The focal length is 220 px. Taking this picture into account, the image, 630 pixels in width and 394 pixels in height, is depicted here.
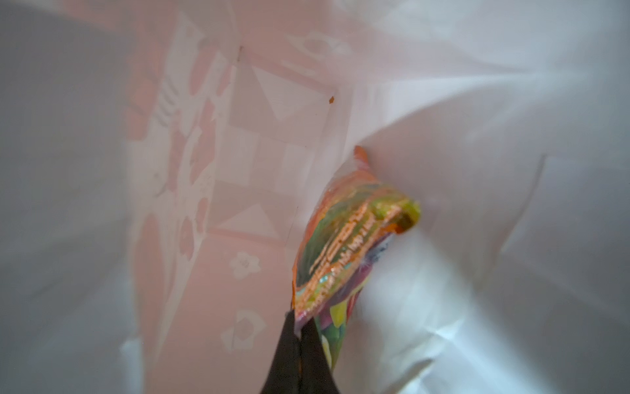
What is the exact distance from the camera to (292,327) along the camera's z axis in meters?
0.081

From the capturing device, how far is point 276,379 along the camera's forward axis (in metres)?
0.060

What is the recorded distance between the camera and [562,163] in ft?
0.235

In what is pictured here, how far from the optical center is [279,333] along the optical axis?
0.605 feet

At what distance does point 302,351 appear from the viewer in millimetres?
70

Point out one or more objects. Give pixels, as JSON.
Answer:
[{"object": "packet", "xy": [340, 245]}]
